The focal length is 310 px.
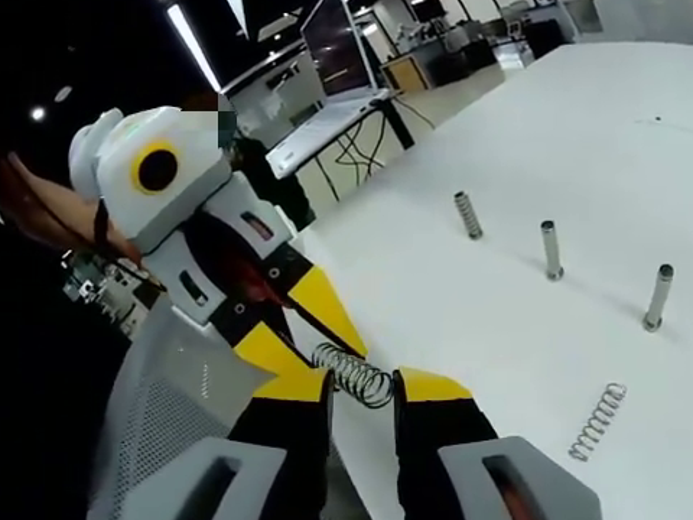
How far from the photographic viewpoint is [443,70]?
13.484 feet

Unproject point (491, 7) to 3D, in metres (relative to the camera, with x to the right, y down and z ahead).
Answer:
(2.586, -4.482, 3.605)

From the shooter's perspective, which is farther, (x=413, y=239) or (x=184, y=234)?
(x=413, y=239)

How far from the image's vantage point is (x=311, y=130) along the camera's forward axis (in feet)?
2.125

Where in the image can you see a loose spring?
(598, 422)

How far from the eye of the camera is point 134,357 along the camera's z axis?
224 mm

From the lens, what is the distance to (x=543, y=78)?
0.552m

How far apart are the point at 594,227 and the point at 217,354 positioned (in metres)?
0.415

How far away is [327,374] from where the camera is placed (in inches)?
4.35

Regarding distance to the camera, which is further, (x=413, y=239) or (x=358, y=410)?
(x=413, y=239)

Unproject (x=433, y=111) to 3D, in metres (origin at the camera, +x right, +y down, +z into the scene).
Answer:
(1.093, -1.850, 3.402)

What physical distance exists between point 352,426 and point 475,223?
240 millimetres

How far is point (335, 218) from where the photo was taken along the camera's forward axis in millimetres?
581

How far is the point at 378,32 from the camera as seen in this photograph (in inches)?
187.86

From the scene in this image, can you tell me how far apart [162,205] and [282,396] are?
0.386 feet

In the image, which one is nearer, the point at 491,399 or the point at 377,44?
the point at 491,399

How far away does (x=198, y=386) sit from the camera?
0.263m

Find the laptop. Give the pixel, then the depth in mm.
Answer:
(338, 48), 526 mm

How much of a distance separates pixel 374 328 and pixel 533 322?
0.526 ft
